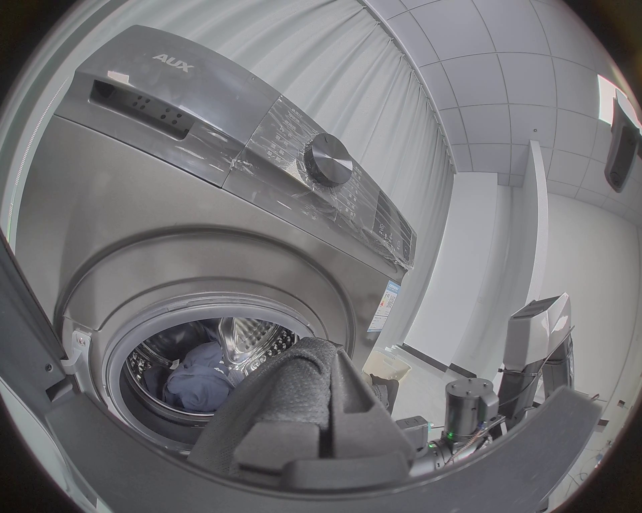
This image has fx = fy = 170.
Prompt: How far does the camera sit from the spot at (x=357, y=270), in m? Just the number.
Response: 0.251

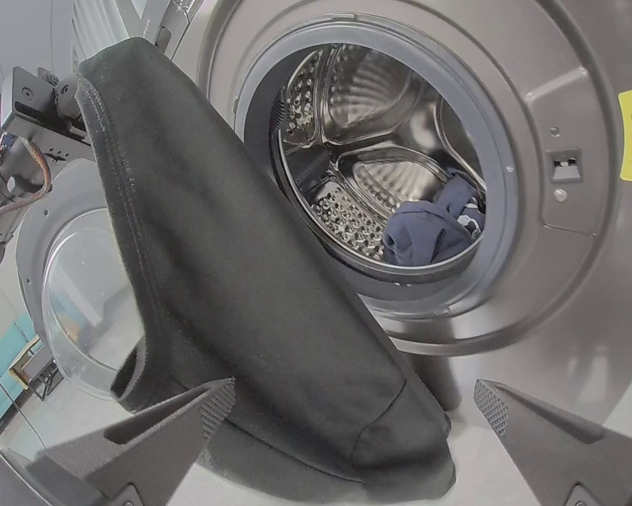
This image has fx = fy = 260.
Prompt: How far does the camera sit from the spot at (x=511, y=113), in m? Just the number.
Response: 0.117

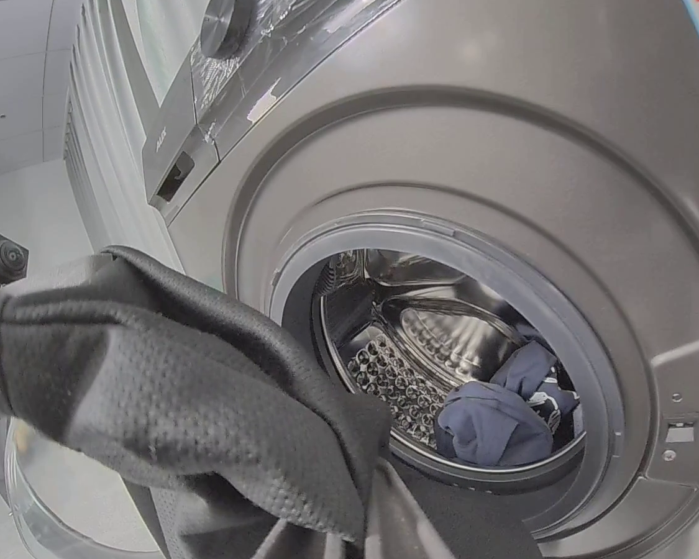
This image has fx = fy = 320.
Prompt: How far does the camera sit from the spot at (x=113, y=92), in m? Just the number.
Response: 1.261

